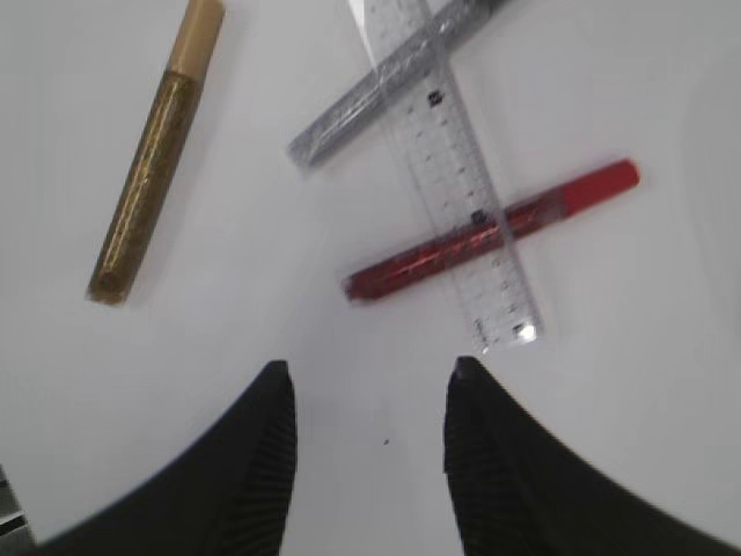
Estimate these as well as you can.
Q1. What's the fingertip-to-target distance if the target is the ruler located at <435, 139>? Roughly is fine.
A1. 13 centimetres from the fingertips.

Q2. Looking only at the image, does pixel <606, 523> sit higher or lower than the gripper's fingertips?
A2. Pixel <606, 523> is lower in the image.

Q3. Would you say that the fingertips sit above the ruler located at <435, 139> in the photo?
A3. No.

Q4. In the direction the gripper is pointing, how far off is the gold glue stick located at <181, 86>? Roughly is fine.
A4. Close to 14 centimetres.

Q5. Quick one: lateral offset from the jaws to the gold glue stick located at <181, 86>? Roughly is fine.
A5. Should be 7 centimetres left.

